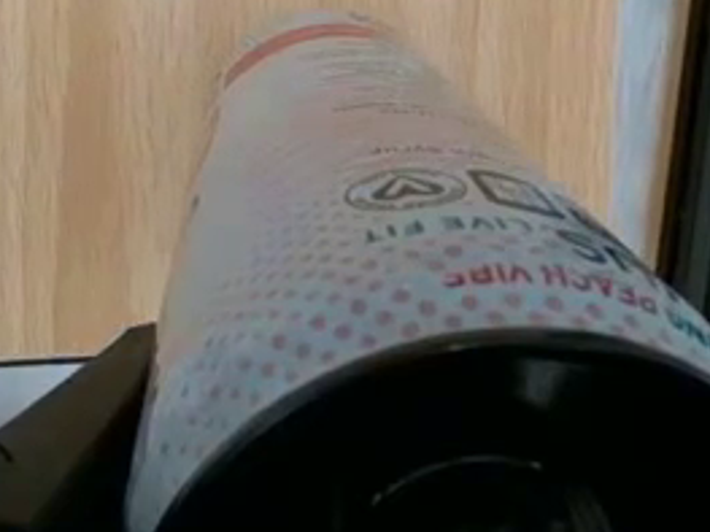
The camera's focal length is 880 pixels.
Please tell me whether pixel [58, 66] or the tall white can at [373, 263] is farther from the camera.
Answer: Pixel [58, 66] is farther.
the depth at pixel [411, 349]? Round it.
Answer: The camera is 6 cm from pixel [411, 349].
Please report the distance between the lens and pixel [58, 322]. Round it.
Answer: Approximately 23 cm.
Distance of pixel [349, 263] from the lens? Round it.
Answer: That's 8 cm.
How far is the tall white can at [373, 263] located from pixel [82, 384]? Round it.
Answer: Just about 3 cm.
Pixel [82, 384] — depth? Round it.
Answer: 9 cm, roughly.
